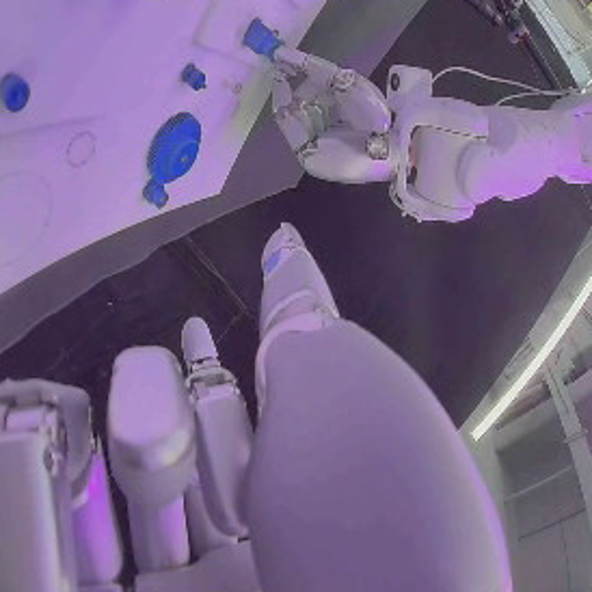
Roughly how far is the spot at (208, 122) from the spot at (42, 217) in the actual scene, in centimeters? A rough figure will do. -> 18 cm.
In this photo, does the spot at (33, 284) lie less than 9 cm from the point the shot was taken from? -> No.
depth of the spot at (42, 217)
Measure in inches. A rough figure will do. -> 6 in.
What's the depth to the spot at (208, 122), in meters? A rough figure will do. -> 0.29 m.
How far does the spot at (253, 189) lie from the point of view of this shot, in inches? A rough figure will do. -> 22 in.
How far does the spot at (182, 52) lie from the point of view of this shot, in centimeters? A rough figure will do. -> 20 cm.
